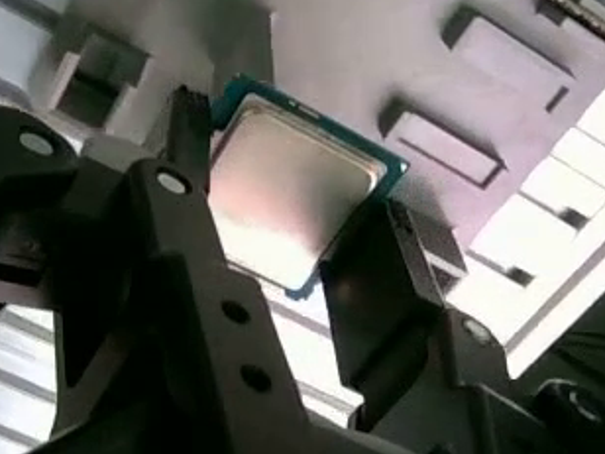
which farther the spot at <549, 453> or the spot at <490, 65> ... spot at <490, 65>
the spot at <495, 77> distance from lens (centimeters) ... 33.6
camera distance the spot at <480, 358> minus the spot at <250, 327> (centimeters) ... 3.0
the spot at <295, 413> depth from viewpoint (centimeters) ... 7.8
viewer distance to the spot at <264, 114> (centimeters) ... 13.9
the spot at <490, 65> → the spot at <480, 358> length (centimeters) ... 23.8
